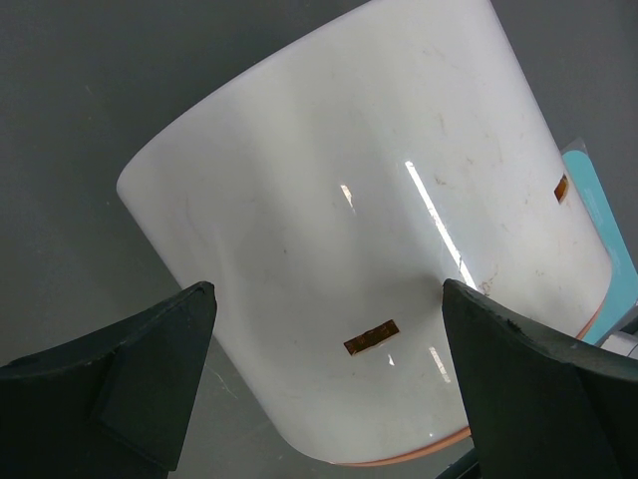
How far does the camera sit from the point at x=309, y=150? 0.140 meters
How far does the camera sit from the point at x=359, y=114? 0.137 meters
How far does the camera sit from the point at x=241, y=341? 0.174 meters
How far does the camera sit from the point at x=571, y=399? 0.067 meters
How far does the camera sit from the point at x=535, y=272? 0.166 meters
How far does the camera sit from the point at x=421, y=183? 0.145 meters
